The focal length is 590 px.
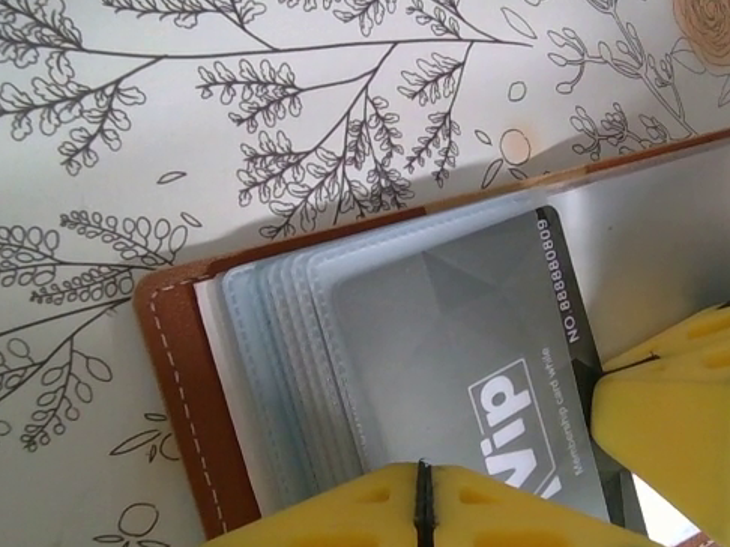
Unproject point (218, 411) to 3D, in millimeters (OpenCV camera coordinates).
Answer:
(-24, 23, 98)

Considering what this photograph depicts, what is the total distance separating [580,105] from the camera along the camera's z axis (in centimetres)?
14.7

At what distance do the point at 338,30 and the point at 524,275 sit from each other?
63 millimetres

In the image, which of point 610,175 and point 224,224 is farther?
point 610,175

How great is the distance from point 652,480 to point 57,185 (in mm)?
119

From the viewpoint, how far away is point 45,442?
0.095 m

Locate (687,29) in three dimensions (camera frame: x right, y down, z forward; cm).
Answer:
(9.7, -7.4, 16.8)

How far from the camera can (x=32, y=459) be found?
0.094m

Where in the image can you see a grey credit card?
(454, 350)

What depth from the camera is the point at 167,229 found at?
0.104 metres

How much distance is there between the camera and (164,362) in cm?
9.8

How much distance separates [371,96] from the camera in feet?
0.401

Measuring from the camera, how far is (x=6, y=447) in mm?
93

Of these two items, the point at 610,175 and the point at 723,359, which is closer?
the point at 723,359

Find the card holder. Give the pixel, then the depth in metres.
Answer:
[176, 367], 0.098 metres

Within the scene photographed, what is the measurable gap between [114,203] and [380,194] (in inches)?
1.96

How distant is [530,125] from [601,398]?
66 mm

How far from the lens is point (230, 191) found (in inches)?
4.29

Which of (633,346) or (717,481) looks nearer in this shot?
(717,481)
